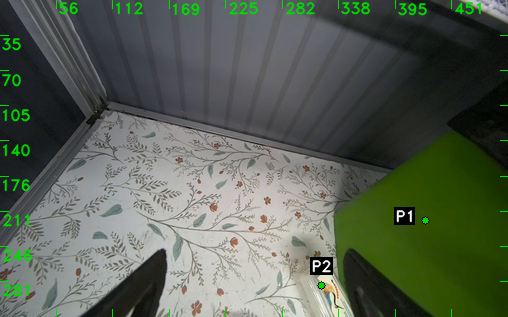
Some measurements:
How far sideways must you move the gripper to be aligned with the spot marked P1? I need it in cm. Right 21 centimetres
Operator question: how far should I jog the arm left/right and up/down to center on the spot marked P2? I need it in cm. Right 11 centimetres, down 20 centimetres
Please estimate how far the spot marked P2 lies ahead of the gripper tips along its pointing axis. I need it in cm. 10 centimetres
